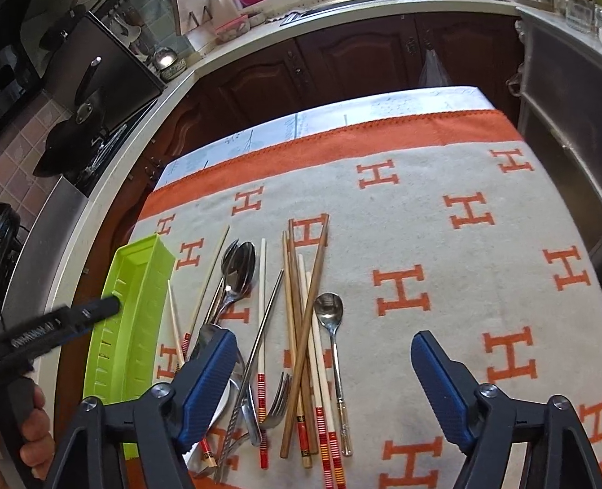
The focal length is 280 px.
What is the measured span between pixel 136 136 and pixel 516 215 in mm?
732

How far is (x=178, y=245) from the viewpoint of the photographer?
38.6 centimetres

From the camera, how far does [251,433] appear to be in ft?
0.631

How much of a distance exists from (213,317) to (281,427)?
0.140 metres

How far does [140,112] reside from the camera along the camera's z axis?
0.705 m

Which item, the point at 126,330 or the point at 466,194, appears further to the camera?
the point at 126,330

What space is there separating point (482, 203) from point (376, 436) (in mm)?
245

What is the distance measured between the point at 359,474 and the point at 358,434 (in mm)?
36

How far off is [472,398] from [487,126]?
0.377 m

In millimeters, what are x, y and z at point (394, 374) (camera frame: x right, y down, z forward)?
(73, 103, 193)

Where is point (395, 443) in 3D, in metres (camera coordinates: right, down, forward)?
(0.069, 0.151, 0.161)

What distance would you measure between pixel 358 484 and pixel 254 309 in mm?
195

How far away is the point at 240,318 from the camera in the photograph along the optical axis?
277 mm

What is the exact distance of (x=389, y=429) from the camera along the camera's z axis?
17.0 centimetres

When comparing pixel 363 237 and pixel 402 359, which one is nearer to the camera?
pixel 402 359

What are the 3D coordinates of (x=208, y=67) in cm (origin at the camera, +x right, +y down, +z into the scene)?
(-31.9, -59.5, 74.9)

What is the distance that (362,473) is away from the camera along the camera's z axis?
0.156 metres

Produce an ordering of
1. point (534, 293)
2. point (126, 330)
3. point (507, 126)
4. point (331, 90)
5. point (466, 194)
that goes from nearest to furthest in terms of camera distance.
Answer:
point (534, 293) → point (466, 194) → point (507, 126) → point (126, 330) → point (331, 90)

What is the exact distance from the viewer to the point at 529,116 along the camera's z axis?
0.617 m

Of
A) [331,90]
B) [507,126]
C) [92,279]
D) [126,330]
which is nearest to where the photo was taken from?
[507,126]

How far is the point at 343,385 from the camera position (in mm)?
203

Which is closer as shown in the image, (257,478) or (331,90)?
(257,478)

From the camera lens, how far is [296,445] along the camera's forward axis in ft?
0.612
